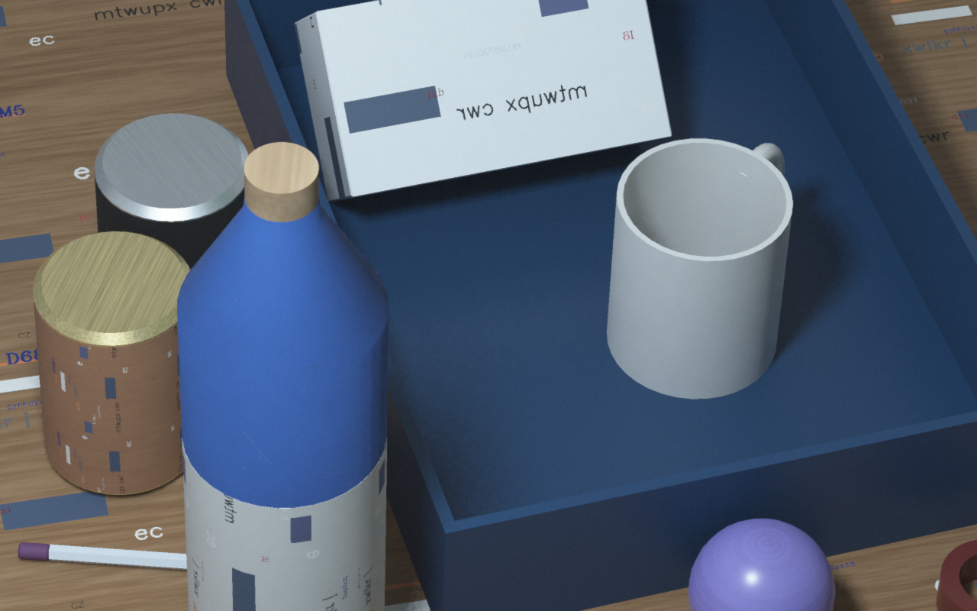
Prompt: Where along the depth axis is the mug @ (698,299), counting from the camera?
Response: 1.87 m.

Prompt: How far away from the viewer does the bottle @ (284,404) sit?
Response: 1.62 m.

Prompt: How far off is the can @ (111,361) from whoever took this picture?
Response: 1.80 m.

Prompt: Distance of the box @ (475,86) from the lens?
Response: 1.97 m.

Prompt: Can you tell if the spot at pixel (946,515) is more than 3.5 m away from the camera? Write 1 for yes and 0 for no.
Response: 0

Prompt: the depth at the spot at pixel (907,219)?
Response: 1.98 m.

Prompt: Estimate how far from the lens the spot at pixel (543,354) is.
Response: 1.94 m.

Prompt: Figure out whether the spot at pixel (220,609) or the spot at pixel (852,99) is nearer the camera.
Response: The spot at pixel (220,609).

